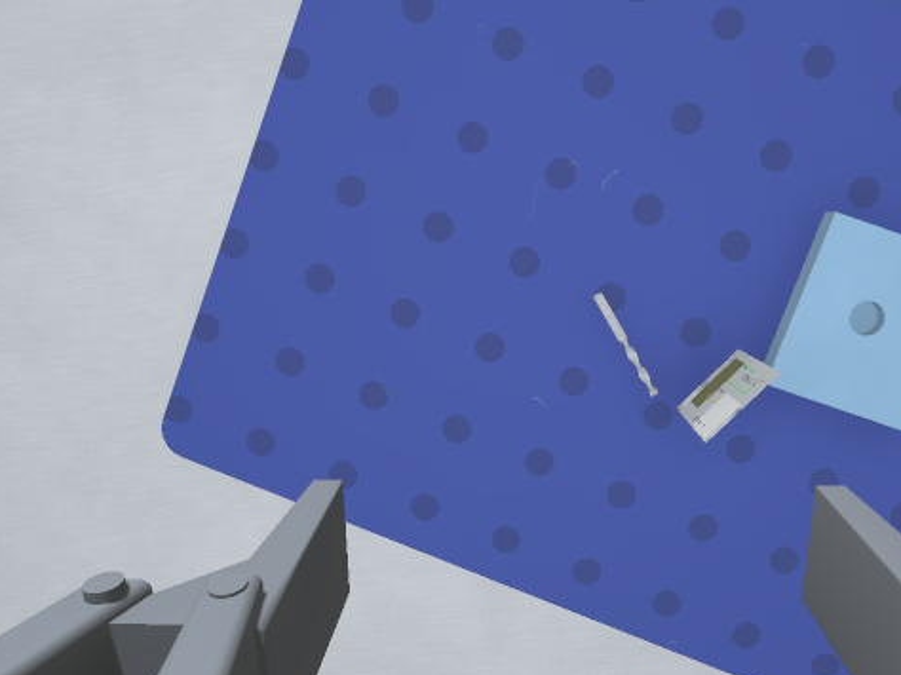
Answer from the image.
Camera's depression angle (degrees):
79 deg
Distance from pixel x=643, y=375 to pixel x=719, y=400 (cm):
4 centimetres
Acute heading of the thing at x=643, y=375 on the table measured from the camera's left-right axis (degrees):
59 deg
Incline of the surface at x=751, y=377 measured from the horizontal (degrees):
90 deg
